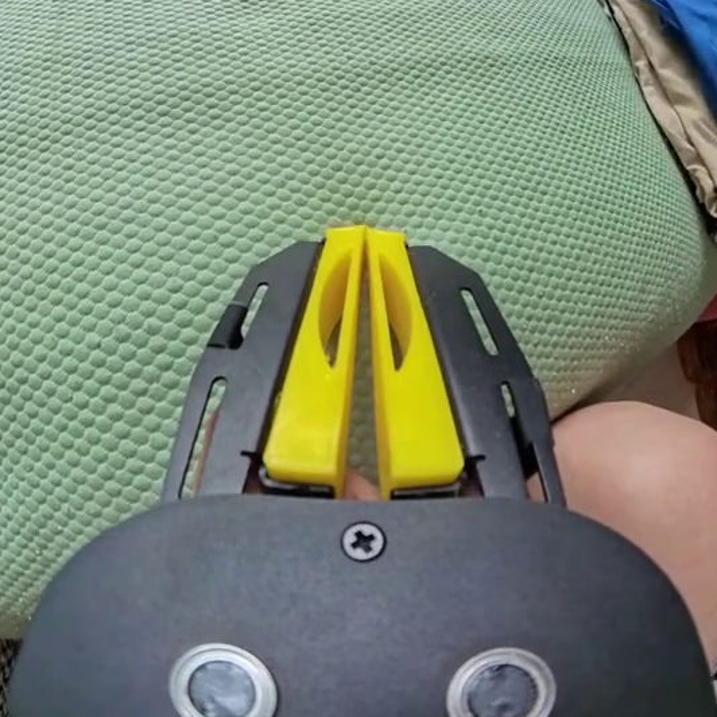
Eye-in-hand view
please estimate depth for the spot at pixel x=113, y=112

~132 mm.

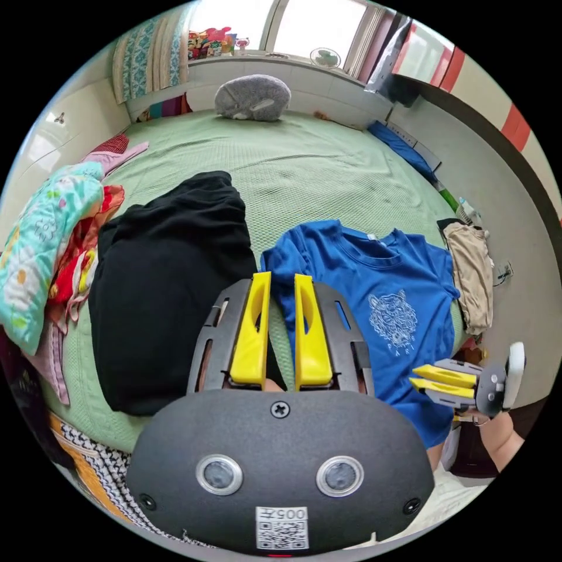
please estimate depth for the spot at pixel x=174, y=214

~187 mm.

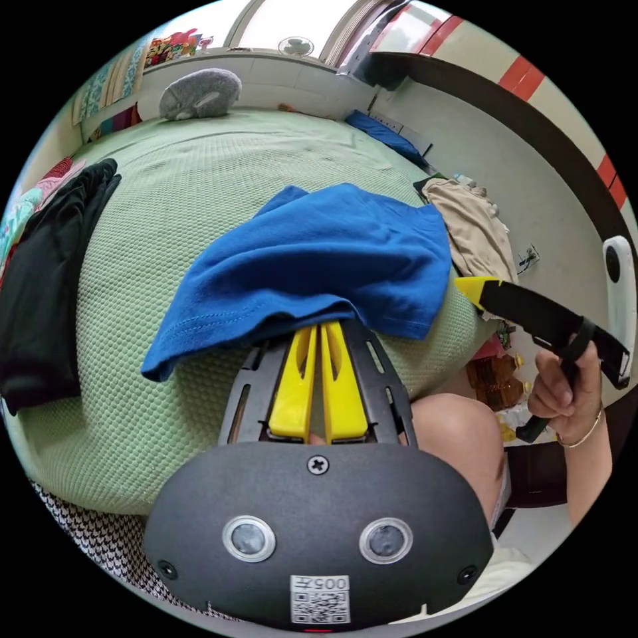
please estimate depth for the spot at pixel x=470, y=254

~268 mm.

